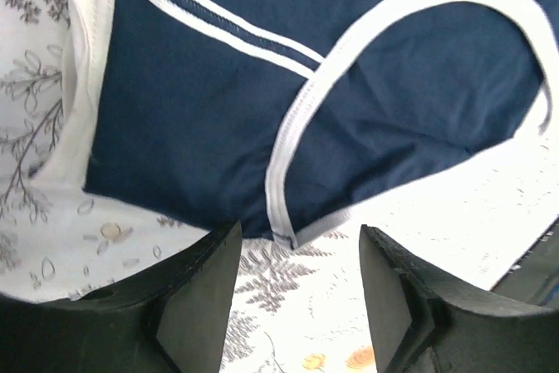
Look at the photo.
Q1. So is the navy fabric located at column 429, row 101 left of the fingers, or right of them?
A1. Right

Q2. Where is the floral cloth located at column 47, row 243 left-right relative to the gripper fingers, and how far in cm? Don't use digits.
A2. Ten centimetres left

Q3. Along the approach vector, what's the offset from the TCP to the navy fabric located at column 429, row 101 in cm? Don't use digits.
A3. Four centimetres

